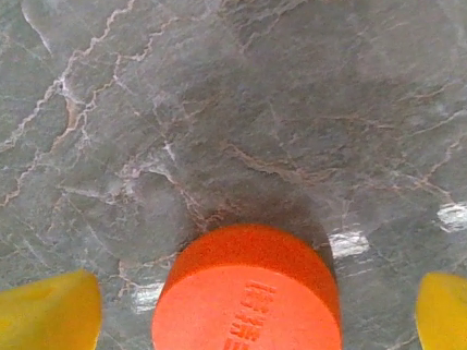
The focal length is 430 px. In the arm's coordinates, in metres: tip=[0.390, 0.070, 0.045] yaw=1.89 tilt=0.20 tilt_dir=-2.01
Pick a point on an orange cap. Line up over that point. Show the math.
Orange cap: at (246, 326)
Going straight down, the gripper lands at: (264, 264)
Gap right in the picture ≈ -0.005 m
Gap up in the picture ≈ -0.017 m
Picture right, in the arm's axes = (cos(yaw), sin(yaw)) = (cos(1.89), sin(1.89)) = (-0.314, 0.949)
Picture up, in the arm's axes = (-sin(yaw), cos(yaw)) = (-0.949, -0.314)
Move = gap right × picture right + gap up × picture up = -0.005 × (-0.314, 0.949) + (-0.017) × (-0.949, -0.314) = (0.018, 0.001) m
Goal = tip + move = (0.390, 0.070) + (0.018, 0.001) = (0.408, 0.071) m
Length of the move = √(0.018² + 0.001²) = 0.018 m
Lined up already (within 0.02 m)? 0.018 < 0.02, so yes
